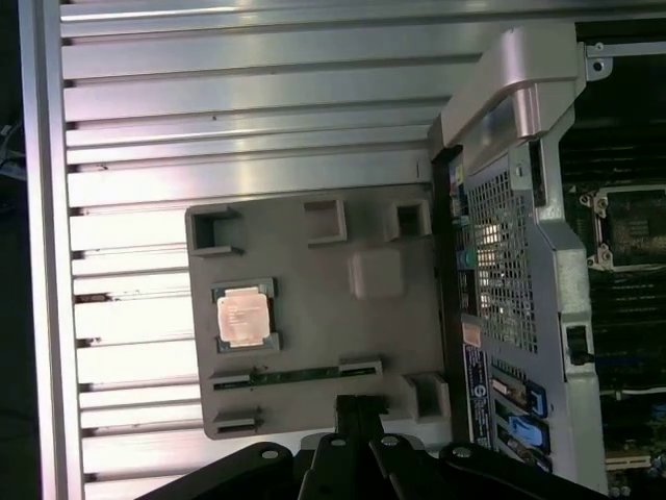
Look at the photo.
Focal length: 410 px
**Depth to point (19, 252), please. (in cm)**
around 115.3 cm

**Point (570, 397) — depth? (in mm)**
around 205 mm

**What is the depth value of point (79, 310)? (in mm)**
around 368 mm

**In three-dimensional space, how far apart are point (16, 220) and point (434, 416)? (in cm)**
around 130.1 cm

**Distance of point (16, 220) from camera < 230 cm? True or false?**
true

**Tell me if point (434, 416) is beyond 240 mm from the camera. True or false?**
true

